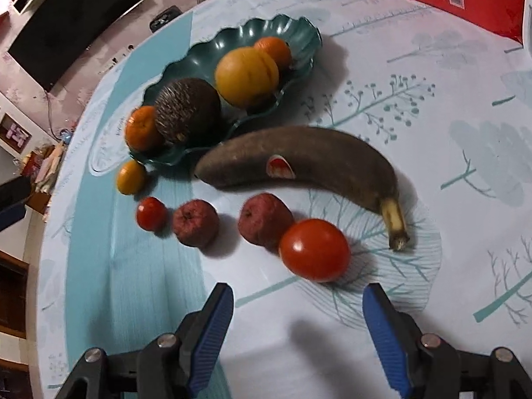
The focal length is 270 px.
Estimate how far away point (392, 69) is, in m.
0.201
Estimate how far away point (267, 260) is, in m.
0.163
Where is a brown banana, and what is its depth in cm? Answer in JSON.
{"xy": [334, 160], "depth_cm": 14.4}
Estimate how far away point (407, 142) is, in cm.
16.7
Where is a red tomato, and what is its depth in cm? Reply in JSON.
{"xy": [314, 249], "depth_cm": 12.9}
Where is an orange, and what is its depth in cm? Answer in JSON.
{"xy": [275, 48], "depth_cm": 20.8}
